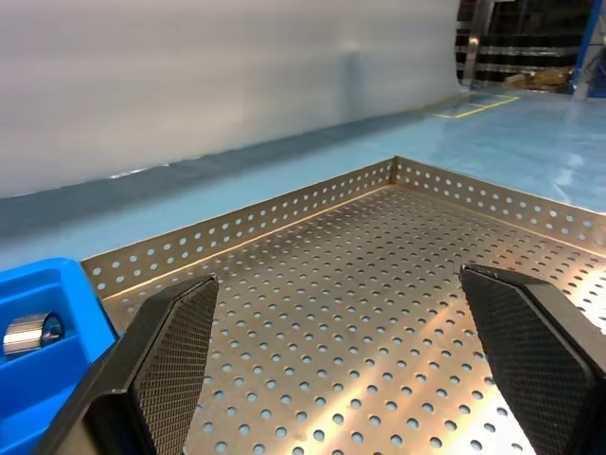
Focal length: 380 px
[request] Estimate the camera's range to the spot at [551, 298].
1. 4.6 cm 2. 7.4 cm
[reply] 2.
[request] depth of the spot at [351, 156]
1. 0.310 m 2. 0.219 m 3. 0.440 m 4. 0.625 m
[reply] 4.
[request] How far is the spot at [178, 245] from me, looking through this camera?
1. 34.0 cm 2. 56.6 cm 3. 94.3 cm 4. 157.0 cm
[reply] 1.
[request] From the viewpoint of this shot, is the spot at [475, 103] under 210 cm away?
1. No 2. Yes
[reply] 2.
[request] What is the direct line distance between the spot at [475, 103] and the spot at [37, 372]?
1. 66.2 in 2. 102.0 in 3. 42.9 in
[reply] 3.
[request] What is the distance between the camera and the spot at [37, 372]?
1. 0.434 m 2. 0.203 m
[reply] 2.
